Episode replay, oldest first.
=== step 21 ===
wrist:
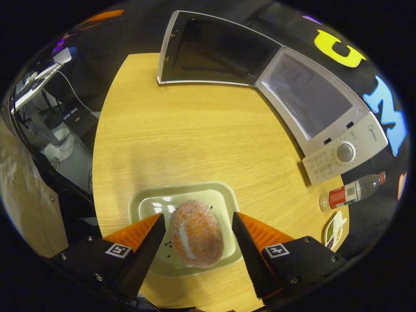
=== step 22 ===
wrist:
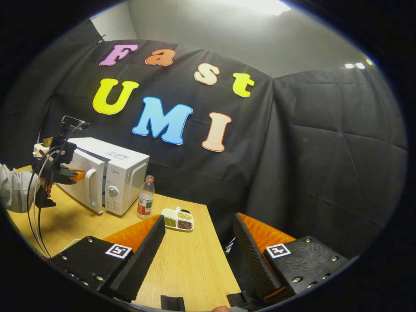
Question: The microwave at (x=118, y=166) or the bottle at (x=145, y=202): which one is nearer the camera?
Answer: The microwave is the nearer one.

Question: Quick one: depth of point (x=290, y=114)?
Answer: Around 0.649 m.

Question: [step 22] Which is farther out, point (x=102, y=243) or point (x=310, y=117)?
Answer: I think point (x=310, y=117).

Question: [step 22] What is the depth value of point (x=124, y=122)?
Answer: Maybe 0.769 m.

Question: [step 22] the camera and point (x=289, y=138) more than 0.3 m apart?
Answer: Yes

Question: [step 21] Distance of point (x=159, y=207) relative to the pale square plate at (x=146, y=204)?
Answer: ~0.020 m

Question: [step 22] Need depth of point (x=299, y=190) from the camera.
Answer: 0.538 m or so.

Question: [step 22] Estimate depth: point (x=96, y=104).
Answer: About 0.694 m from the camera.

